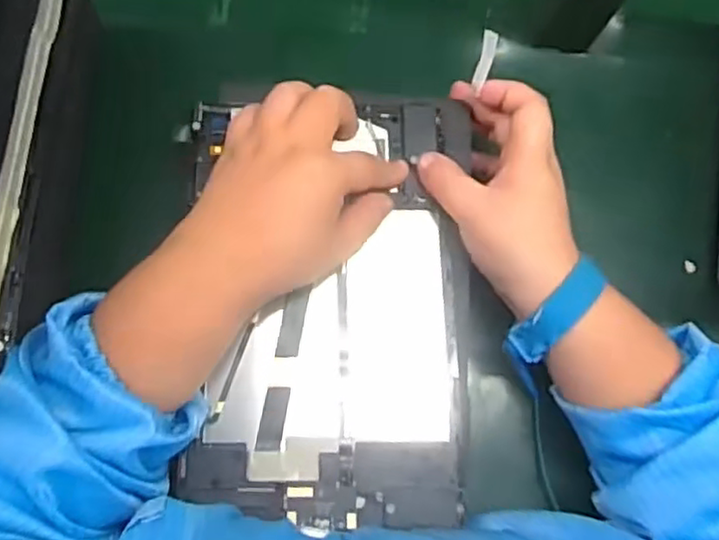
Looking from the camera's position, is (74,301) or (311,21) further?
(311,21)

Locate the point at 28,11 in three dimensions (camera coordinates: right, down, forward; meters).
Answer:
(-0.168, -0.131, 0.337)

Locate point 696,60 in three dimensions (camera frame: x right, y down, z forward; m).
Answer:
(0.236, -0.147, 0.500)

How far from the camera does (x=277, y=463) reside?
356 millimetres

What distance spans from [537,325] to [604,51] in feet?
0.796

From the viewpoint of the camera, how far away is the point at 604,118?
18.83 inches

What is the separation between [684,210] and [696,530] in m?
0.211

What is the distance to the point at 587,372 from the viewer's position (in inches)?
14.46

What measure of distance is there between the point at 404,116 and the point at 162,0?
0.685 ft

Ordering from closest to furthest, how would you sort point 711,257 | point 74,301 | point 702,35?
point 74,301 → point 711,257 → point 702,35

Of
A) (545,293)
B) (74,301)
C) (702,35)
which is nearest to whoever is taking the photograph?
(74,301)

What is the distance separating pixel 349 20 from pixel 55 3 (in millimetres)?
205

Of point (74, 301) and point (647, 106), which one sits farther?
point (647, 106)

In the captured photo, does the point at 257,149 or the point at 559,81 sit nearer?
the point at 257,149

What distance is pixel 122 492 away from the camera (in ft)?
1.008

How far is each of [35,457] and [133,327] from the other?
0.231ft

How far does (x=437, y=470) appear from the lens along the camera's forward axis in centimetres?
35.7

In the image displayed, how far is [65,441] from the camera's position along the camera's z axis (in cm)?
28.9

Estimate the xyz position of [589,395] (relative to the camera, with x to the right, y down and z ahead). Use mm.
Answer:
(120, 66, 369)

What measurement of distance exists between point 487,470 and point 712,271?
19.5 centimetres

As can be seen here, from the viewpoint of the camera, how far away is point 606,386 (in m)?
0.364

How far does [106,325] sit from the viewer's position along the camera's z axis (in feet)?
1.048

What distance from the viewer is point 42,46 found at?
353mm
